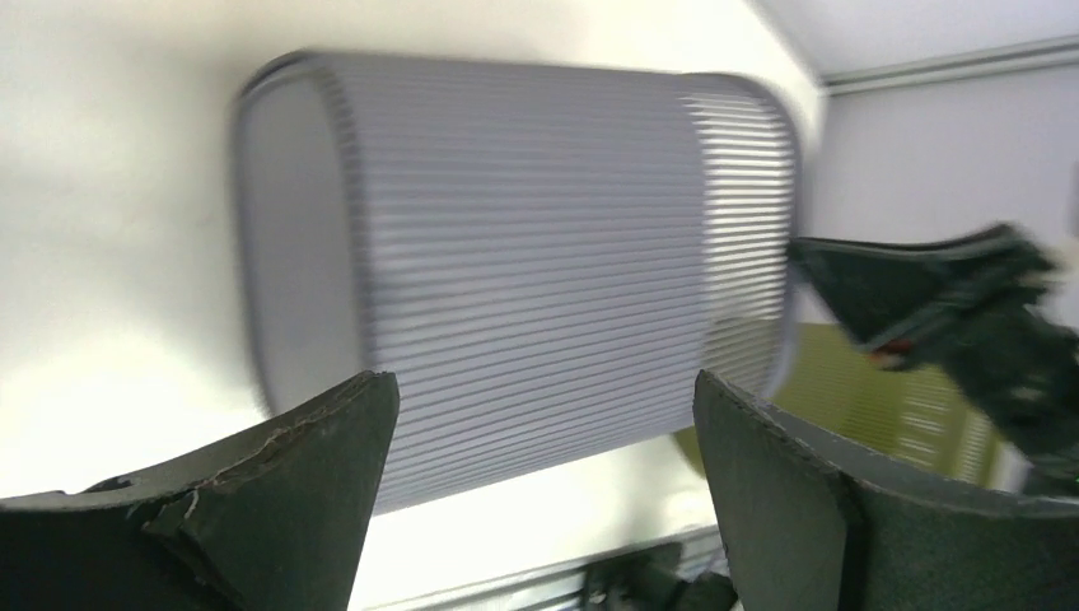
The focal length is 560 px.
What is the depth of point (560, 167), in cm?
24.1
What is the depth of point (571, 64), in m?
0.515
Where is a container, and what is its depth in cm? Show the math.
Location: (535, 255)
Edge pixels: (498, 482), (520, 65)
Size in the image = √((520 − 498)² + (482 − 65)²) = 418 px
Physical size ≈ 18.9 cm
Depth = focal length × physical size / size in the image = 560 × 18.9 / 418 = 25.3 cm
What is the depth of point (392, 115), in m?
0.199
